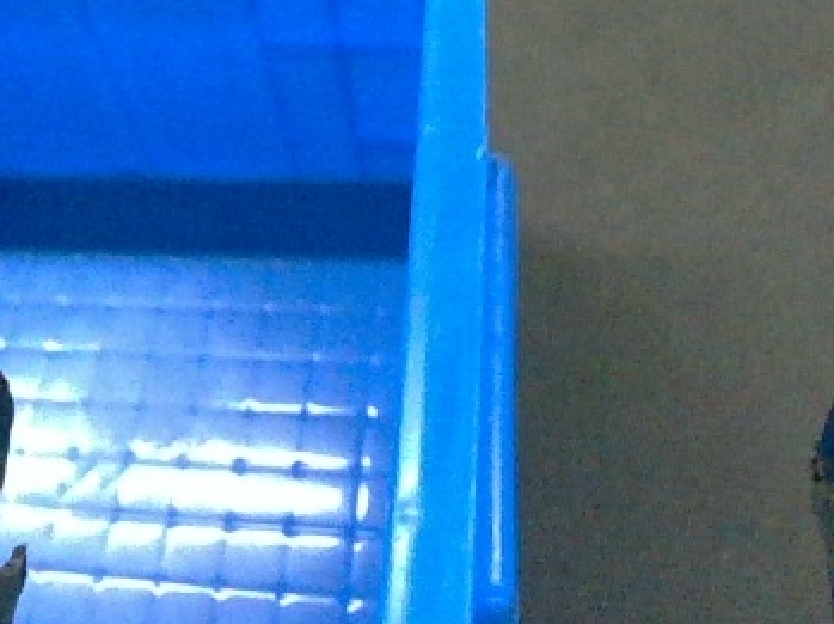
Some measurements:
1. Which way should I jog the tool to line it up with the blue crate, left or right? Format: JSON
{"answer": "left"}
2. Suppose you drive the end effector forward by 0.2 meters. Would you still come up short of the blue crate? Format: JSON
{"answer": true}
